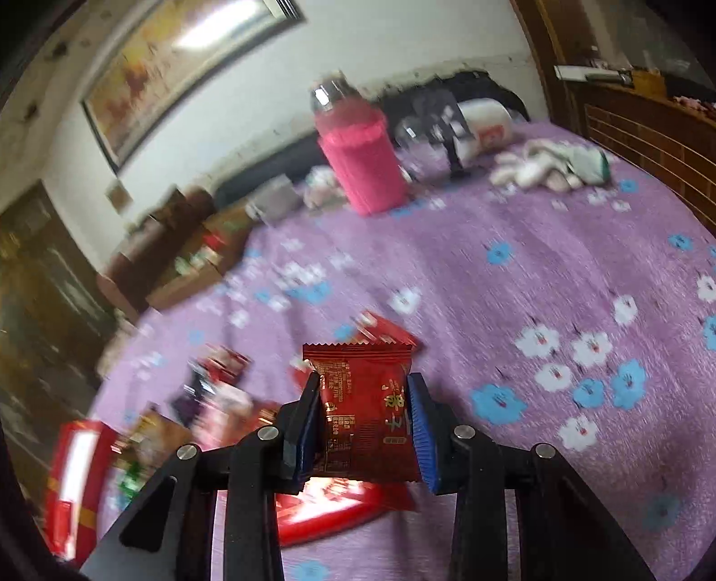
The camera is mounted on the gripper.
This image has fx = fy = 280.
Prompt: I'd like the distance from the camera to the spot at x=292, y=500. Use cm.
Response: Approx. 10.3 cm

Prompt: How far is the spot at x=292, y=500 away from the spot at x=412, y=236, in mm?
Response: Approx. 238 mm

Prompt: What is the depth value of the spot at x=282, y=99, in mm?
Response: Approx. 1324 mm

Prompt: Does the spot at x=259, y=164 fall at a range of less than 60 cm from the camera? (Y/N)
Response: N

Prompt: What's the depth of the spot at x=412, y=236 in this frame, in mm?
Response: Approx. 264 mm

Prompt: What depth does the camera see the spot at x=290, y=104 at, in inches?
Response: Approx. 52.8 in

